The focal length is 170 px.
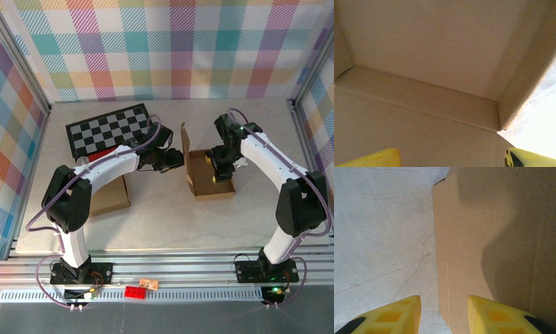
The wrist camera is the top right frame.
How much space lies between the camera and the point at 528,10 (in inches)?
5.63

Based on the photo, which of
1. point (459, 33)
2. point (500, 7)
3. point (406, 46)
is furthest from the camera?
point (406, 46)

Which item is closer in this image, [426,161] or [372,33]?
[426,161]

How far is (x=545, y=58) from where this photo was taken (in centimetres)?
12.9

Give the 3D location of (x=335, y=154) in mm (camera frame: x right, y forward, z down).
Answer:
(-96, 148, 62)

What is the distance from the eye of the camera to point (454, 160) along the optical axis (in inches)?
6.19

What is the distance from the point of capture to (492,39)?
16.4 cm

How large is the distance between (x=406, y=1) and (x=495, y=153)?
0.554ft

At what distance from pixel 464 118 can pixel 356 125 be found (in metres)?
0.110

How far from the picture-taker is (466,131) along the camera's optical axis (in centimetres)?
17.8

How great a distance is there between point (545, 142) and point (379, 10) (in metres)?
0.271

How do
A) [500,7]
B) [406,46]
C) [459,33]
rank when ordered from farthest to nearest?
[406,46]
[459,33]
[500,7]

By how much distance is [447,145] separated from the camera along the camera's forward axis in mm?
166

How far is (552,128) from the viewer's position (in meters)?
0.220

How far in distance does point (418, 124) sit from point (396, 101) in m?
0.036

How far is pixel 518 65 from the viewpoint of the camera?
6.84 inches

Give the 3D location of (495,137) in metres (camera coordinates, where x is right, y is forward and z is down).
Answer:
(0.055, 0.178, 0.058)

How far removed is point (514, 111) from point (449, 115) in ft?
0.222

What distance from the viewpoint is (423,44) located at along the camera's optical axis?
0.598 ft

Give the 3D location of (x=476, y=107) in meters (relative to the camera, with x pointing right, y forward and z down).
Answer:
(0.038, 0.199, 0.028)

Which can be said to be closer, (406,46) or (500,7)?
(500,7)

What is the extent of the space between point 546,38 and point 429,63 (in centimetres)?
11.6

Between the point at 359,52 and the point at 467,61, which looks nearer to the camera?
the point at 467,61
